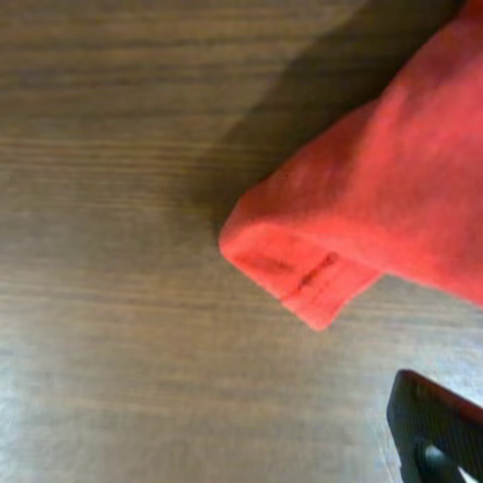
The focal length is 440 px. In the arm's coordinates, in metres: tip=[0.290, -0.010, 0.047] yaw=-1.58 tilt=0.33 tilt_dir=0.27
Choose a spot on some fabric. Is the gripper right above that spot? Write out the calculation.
Fabric: at (444, 192)
Going straight down, the gripper lands at: (195, 317)
Offset right in the image: about 0.071 m
Offset up in the image: about 0.045 m
Image right, in the arm's axes = (cos(yaw), sin(yaw)) = (cos(-1.58), sin(-1.58)) = (-0.009, -1.000)
Image up, in the arm's axes = (-sin(yaw), cos(yaw)) = (1.000, -0.009)
Move = offset right * image right + offset up * image up = 0.071 * (-0.009, -1.000) + 0.045 * (1.000, -0.009) = (0.044, -0.071) m
New position = tip + move = (0.290, -0.010) + (0.044, -0.071) = (0.334, -0.081) m
Length of the move = sqrt(0.044^2 + (-0.071)^2) = 0.084 m
Lined up (within 0.02 m)? 0.084 >= 0.02, so no
